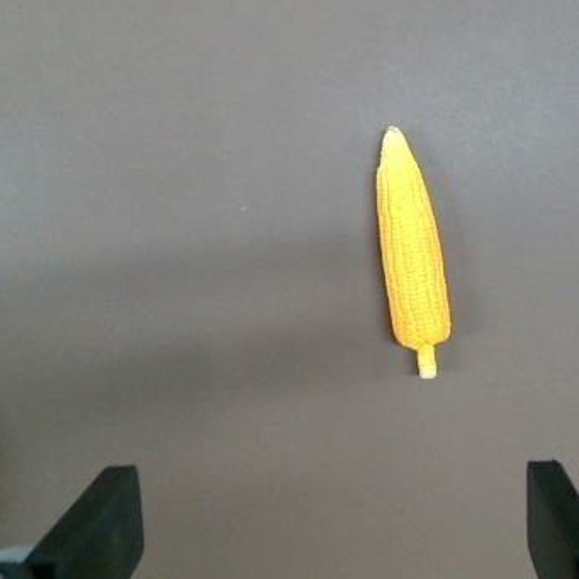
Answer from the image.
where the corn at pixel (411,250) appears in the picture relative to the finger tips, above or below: Above
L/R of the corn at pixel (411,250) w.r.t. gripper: Right
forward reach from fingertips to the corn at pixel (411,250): 359mm
